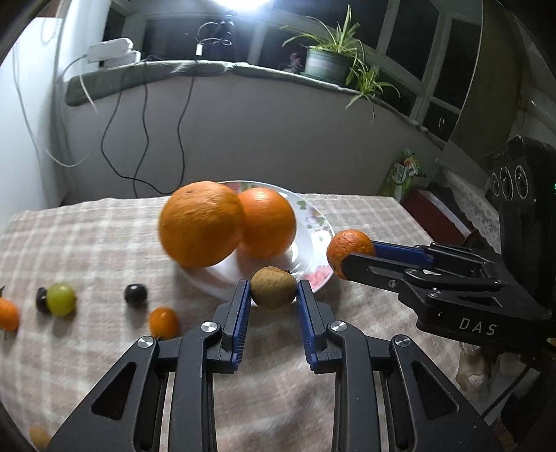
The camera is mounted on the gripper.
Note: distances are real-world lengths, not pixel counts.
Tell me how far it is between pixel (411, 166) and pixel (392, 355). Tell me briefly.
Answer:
Straight-line distance, pixel (411, 166) to pixel (392, 355): 34.6 inches.
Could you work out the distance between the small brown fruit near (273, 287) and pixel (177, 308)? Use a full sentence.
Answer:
Between the small brown fruit near (273, 287) and pixel (177, 308), the distance is 4.4 inches.
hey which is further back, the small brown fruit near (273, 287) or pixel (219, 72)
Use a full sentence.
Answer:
Checking the small brown fruit near (273, 287) against pixel (219, 72), the farther from the camera turns out to be pixel (219, 72).
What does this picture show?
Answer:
A black gripper reaches over a table with a patterned cloth, where fruits lie scattered around a plate holding large orange fruits, near a window ledge with a potted plant.
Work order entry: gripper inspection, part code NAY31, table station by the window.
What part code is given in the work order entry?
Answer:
The part code is NAY31.
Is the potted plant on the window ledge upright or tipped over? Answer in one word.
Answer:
Upright
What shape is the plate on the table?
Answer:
The plate is round.
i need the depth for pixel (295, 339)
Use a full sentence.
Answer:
Seen from the camera, pixel (295, 339) lies at a depth of 6.7 inches.
